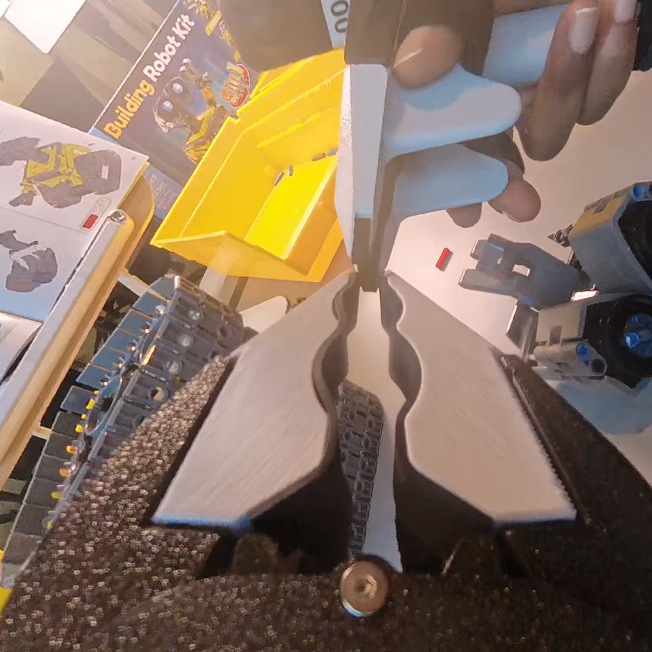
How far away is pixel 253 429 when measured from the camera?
81mm

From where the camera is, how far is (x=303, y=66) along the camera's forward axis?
435 millimetres

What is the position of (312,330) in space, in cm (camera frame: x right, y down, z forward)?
(-0.2, 0.1, 10.6)

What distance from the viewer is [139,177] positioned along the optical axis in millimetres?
415

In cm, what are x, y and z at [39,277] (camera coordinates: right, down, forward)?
(-20.8, -3.7, 34.3)

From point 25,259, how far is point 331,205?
23.9cm

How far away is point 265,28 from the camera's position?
215mm

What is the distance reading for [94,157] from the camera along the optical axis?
0.404 m

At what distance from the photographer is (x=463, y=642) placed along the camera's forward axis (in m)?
0.046

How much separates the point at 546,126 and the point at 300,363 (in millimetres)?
153

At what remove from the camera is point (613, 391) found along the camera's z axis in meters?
0.172

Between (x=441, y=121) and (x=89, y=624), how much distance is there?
0.149 meters

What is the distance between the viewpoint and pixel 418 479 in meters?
0.070

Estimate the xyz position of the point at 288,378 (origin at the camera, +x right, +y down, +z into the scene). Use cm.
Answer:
(-0.7, 1.1, 9.2)

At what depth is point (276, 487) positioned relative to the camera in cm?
7.0
